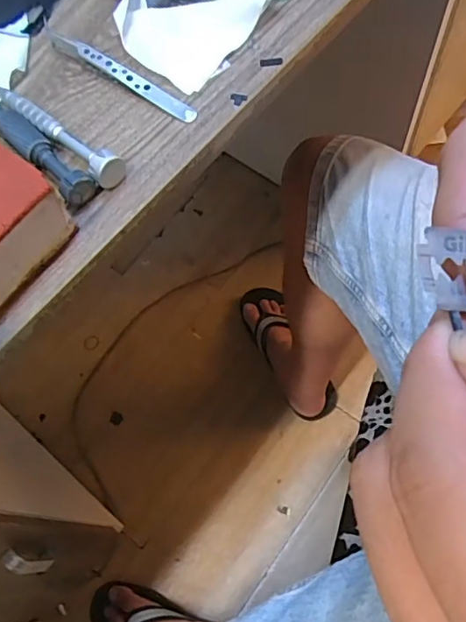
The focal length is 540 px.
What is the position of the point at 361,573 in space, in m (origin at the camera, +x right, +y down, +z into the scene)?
(0.094, 0.192, 0.391)

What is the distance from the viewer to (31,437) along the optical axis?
3.220ft

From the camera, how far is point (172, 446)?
1.000m

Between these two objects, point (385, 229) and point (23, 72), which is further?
point (385, 229)

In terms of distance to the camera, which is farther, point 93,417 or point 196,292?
point 196,292

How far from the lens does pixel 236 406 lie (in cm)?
102.6

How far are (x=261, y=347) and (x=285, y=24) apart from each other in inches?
27.44

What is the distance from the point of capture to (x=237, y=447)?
3.277 ft

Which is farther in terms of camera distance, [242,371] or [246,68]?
[242,371]

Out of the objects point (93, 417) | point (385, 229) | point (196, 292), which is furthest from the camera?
point (196, 292)

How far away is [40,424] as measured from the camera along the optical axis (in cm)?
100.6

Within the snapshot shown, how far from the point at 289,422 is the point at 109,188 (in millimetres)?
753

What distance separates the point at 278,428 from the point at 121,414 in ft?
0.982

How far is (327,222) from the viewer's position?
520 millimetres

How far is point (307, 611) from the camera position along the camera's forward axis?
0.380 metres

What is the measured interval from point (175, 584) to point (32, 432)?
37.8 centimetres

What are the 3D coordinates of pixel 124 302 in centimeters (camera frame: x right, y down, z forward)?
(-22.2, -1.7, 109.9)

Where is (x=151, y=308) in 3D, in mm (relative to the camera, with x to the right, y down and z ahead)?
(-169, -4, 1109)

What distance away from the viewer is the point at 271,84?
321mm

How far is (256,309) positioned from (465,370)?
0.917m

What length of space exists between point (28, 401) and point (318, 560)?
59.3 cm

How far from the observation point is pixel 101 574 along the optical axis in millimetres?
901

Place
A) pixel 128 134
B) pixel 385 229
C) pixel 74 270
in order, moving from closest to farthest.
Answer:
1. pixel 74 270
2. pixel 128 134
3. pixel 385 229
